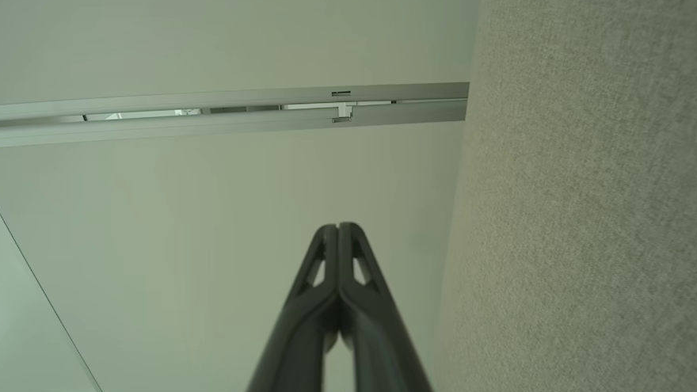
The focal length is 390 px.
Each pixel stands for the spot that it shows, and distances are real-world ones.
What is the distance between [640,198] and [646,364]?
60 mm

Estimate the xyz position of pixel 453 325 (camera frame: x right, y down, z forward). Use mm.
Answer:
(85, 105, 318)

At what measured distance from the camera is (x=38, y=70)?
1.293 ft

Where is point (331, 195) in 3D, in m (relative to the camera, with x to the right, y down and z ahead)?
(-0.020, 0.000, 0.483)

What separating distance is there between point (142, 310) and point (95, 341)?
10.6 cm

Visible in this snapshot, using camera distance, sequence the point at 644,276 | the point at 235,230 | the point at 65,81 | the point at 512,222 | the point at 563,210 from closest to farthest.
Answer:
the point at 644,276
the point at 563,210
the point at 512,222
the point at 65,81
the point at 235,230

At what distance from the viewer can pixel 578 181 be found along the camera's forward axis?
16.9 centimetres

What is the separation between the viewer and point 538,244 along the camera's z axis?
19.8 cm

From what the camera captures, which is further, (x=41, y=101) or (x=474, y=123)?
(x=41, y=101)

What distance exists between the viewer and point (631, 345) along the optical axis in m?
0.149

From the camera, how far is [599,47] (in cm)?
15.3

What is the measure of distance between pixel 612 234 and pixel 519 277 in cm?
7.2

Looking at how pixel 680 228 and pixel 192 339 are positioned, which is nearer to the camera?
pixel 680 228

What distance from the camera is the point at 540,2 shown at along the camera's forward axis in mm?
184

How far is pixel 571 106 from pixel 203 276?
0.485 meters

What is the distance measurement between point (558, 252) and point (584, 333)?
36 mm

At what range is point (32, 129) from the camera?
1.387 feet

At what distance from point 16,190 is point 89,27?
230mm

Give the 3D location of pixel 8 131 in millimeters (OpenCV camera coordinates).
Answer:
(-390, -74, 423)

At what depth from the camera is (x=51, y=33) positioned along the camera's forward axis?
0.380 m

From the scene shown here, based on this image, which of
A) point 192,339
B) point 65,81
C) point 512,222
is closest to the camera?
point 512,222

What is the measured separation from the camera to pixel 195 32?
1.285 feet

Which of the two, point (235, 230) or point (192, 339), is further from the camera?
point (192, 339)
